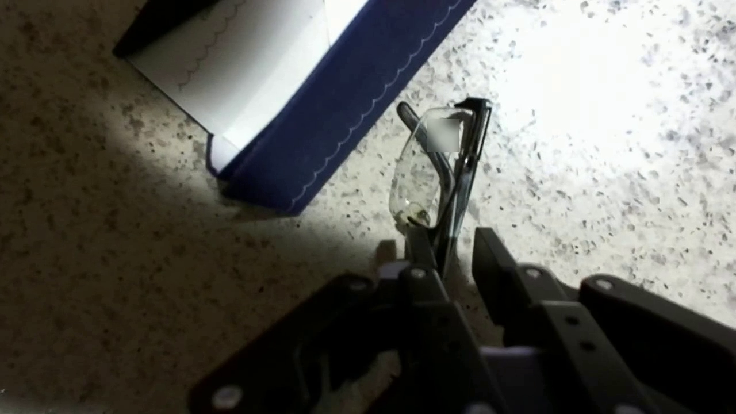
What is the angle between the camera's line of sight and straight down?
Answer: 9 degrees.
